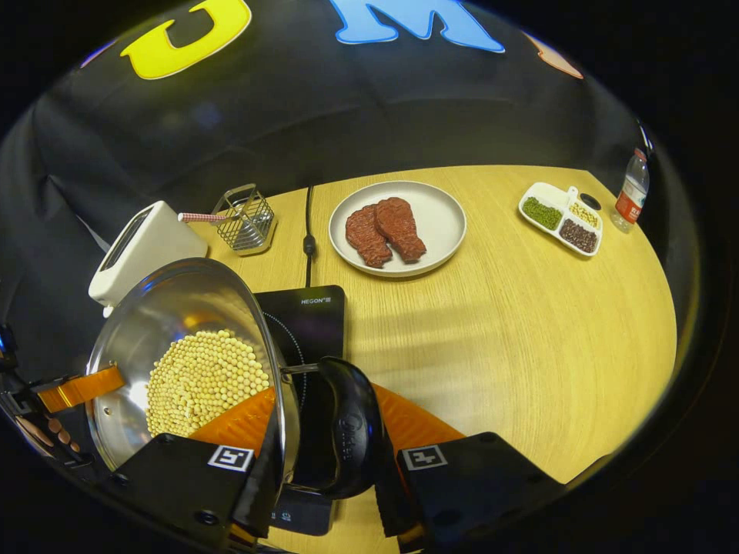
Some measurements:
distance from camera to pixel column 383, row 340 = 10.9 inches
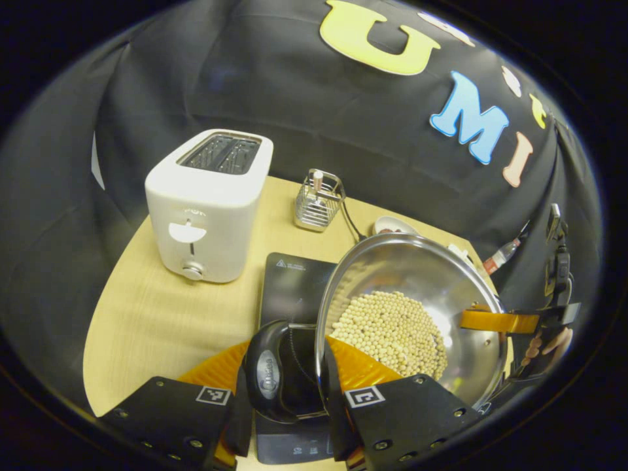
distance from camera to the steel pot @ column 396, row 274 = 10.3 inches
